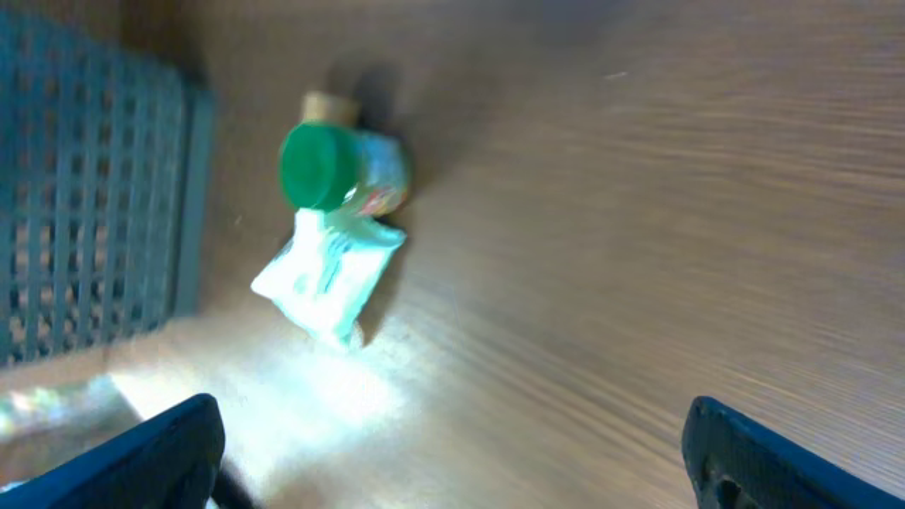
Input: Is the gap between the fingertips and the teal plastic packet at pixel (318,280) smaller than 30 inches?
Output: yes
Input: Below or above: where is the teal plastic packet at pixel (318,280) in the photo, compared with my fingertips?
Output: above
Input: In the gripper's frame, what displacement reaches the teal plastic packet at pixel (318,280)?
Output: left 4.5 inches; down 4.5 inches; forward 10.9 inches
